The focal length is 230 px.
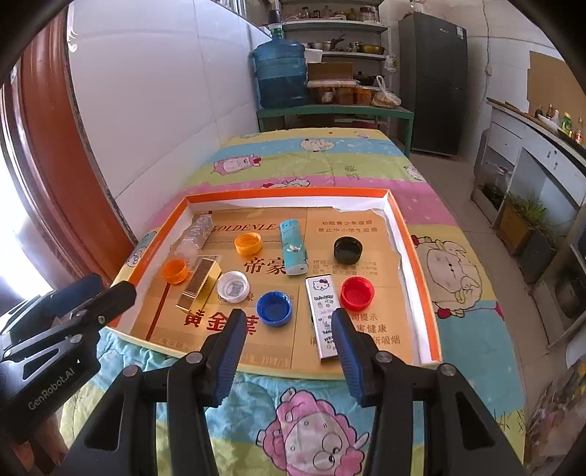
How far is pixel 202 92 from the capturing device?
1.548ft

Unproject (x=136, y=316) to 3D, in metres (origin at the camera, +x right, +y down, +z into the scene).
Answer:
(-0.174, 0.069, 0.204)

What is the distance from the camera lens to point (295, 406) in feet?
0.465

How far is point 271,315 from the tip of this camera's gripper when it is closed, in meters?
0.068

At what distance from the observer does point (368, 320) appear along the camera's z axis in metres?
0.186

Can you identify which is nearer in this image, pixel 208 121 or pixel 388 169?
pixel 388 169

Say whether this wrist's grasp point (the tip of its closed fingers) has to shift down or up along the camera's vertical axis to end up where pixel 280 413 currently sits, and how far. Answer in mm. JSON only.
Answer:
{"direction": "down", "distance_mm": 82}

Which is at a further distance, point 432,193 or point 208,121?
point 208,121

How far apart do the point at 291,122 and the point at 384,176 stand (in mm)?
1642

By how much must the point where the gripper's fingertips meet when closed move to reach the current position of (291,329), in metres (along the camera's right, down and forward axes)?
(0.000, 0.027, 0.058)

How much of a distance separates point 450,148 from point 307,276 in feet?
7.836

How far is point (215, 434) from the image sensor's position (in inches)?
4.97

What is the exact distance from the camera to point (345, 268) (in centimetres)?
22.5

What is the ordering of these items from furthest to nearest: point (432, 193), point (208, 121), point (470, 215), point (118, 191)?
point (470, 215)
point (208, 121)
point (432, 193)
point (118, 191)

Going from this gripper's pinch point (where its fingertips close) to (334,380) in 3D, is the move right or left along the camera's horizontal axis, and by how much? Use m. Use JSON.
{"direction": "right", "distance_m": 0.032}

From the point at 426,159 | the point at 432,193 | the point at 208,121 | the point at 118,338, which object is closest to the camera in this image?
the point at 118,338

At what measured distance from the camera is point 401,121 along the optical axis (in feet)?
5.965

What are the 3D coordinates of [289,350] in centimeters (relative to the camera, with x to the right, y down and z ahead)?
(-0.1, 7.8, 17.4)

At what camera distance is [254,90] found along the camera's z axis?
0.893 meters

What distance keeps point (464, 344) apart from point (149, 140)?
55.4 centimetres

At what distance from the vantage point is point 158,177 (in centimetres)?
36.7

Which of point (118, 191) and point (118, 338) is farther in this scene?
point (118, 191)

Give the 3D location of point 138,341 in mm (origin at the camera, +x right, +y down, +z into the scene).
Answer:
(-135, 75, 155)

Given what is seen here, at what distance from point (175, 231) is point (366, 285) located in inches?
10.20

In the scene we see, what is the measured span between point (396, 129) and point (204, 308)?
2.550 meters

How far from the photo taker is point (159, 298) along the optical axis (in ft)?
0.721

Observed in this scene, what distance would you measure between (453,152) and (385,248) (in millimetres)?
2338
